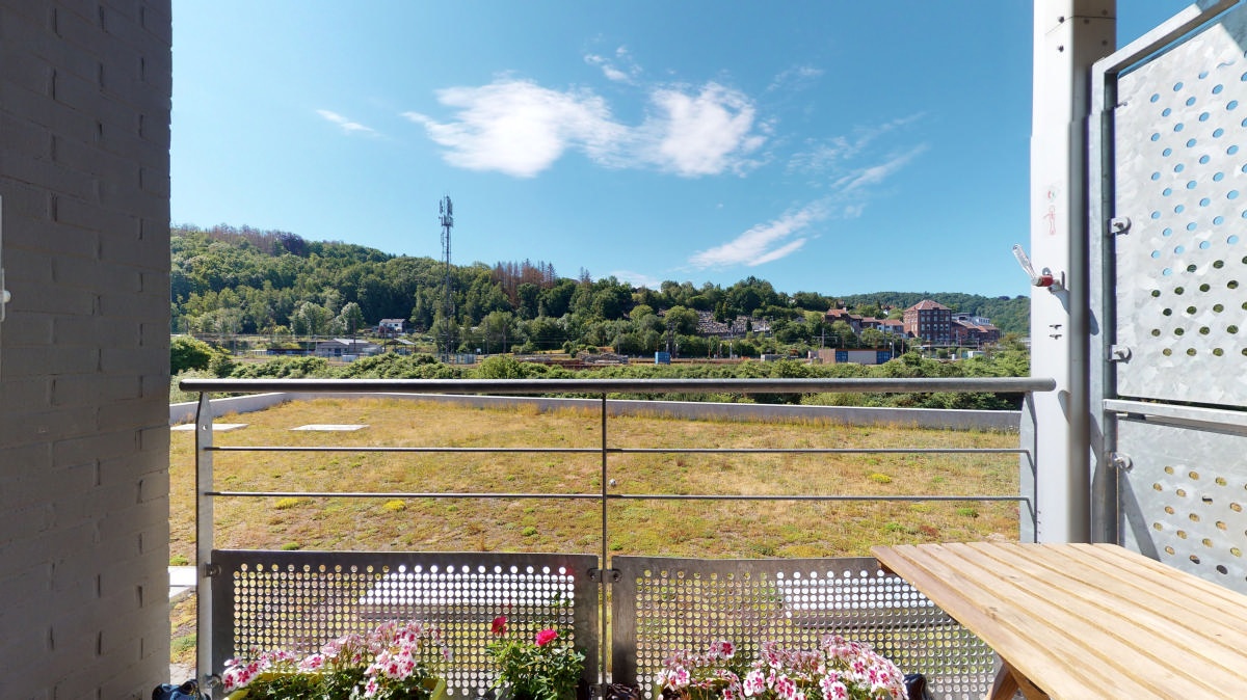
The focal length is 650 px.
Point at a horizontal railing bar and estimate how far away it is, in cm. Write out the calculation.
Pixel: (640, 383)
Endpoints: (179, 383), (1052, 383)
Apparent span = 1052 - 179 = 873 px
Real span: about 269.0 cm
Distance = focal length * real span / apparent span = 650 * 269.0 / 873 = 200.3 cm
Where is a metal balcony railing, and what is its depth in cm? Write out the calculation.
Pixel: (574, 576)
Endpoints: (200, 545), (1023, 514)
Apparent span = sqrt((1023 - 200)^2 + (545 - 514)^2) = 824 px
Real span: about 256.0 cm
Distance = focal length * real span / apparent span = 650 * 256.0 / 824 = 201.9 cm
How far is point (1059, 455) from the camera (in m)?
2.033
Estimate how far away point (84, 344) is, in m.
1.870
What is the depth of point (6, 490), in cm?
177.3
